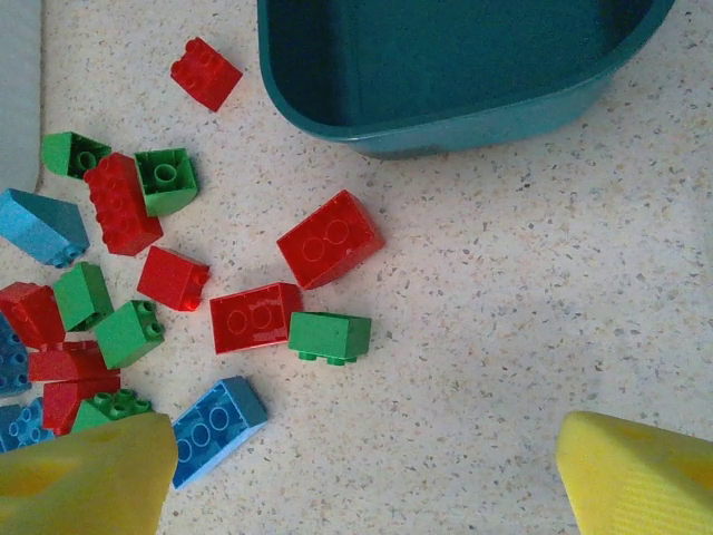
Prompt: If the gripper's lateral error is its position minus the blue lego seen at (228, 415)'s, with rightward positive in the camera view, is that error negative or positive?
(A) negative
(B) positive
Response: B

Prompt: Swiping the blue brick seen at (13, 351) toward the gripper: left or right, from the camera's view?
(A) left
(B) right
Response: B

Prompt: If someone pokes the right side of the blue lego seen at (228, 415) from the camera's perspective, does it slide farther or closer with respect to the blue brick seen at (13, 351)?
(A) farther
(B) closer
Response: B

